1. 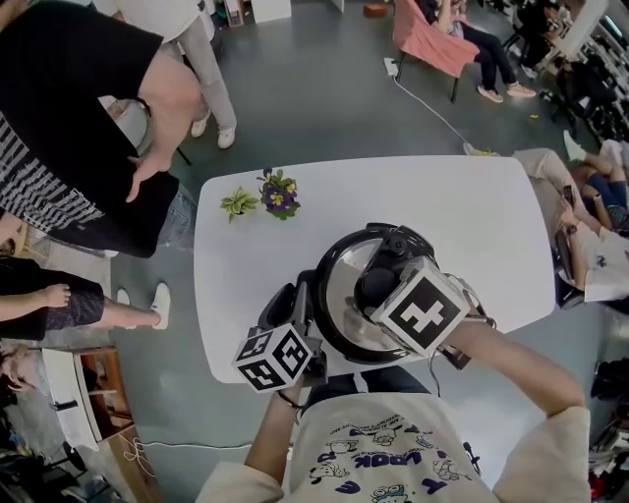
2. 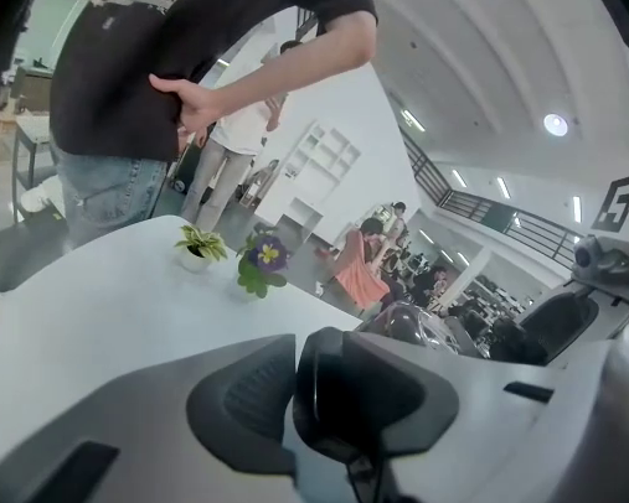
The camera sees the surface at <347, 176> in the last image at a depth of 343 cm.
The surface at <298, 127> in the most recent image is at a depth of 291 cm.
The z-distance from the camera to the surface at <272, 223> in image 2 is 310 cm.
